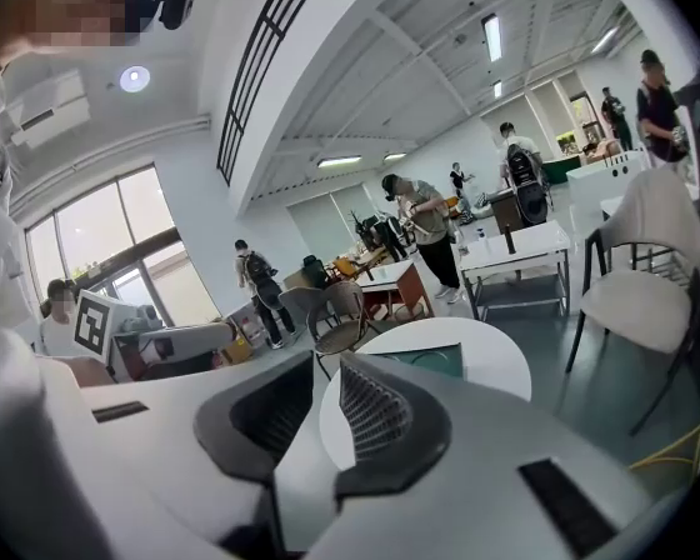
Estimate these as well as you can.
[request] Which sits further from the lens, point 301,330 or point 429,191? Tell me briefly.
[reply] Point 301,330, by depth.
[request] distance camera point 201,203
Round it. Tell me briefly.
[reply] That's 3.1 m.
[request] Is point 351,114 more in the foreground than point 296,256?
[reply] Yes.
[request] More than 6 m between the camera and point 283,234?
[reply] No.
